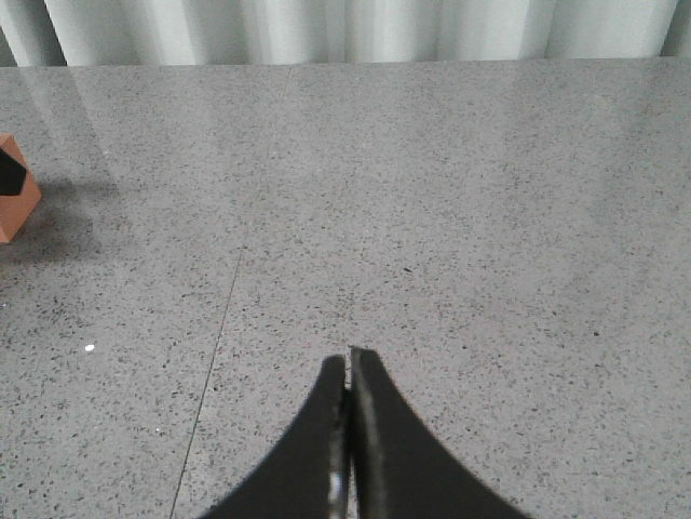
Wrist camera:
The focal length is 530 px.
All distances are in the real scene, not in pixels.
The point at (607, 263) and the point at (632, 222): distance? 5.6 cm
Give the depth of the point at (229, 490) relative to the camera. 26.7 cm
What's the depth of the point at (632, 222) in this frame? 41.1 cm
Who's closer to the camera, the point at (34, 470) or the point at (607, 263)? the point at (34, 470)
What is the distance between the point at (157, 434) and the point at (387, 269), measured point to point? 18.1 cm
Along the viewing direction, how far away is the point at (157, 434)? 29.1 cm
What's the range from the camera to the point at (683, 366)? 31.4 cm
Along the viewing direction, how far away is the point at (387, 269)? 37.9 cm
